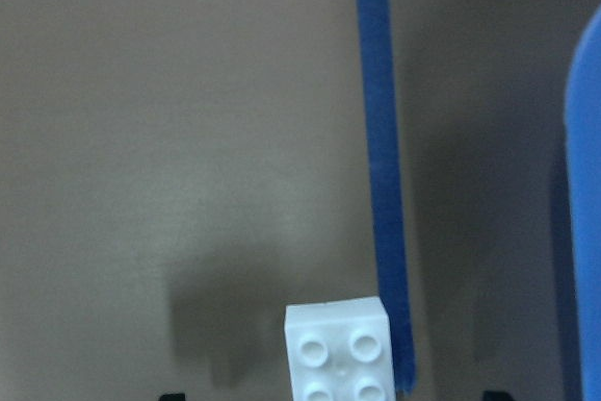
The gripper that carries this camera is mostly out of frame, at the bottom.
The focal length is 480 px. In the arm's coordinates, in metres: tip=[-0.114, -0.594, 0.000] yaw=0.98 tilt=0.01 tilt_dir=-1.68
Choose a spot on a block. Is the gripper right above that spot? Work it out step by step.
Block: pixel (340, 358)
Where the gripper would land: (336, 398)
Offset right in the image: about 0.002 m
Offset up in the image: about 0.017 m
Image right, in the arm's axes = (cos(yaw), sin(yaw)) = (cos(0.98), sin(0.98)) = (0.557, 0.830)
Image up, in the arm's axes = (-sin(yaw), cos(yaw)) = (-0.830, 0.557)
Move = offset right * image right + offset up * image up = 0.002 * (0.557, 0.830) + 0.017 * (-0.830, 0.557) = (-0.013, 0.011) m
Target = tip + move = (-0.114, -0.594) + (-0.013, 0.011) = (-0.127, -0.583) m
Distance to move = sqrt((-0.013)^2 + 0.011^2) = 0.017 m
Lined up (within 0.02 m)? 0.017 < 0.02, so yes
